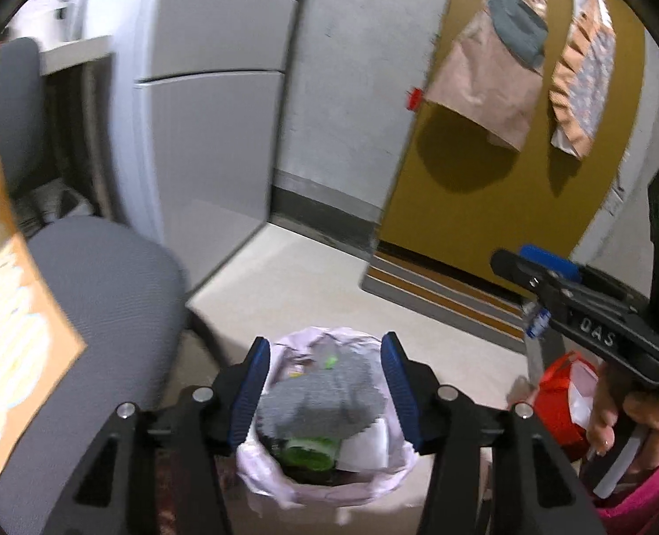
(1) What's the range from the camera to the grey knitted cloth seen at (x=321, y=398) (millimetres)?
Solution: 326
(2) What's the z-distance of the pale lilac bag seen at (x=391, y=477) from the camera (millimetres)?
Solution: 262
(3) Is the plastic bottle seen at (x=534, y=332) or the green wrapper seen at (x=312, y=453) the nearer one?
Solution: green wrapper
(4) Taking the grey fridge seen at (x=211, y=135) as the reference, how far behind it is the striped mat seen at (x=440, y=288) in depth (millimetres)?
Solution: 418
(5) checking depth order, the grey office chair seen at (x=97, y=297) or the yellow door seen at (x=479, y=192) nearer the camera?
Solution: grey office chair
(6) Work out how far the surface at (x=492, y=395) is from the camera's viewpoint. [millimetres]
Solution: 671
(7) How far from the camera would you say the surface at (x=148, y=293) is (millimetres)?
Solution: 182
(8) how much behind the surface at (x=168, y=296) is the surface at (x=267, y=406)
[millimetres]
Solution: 134
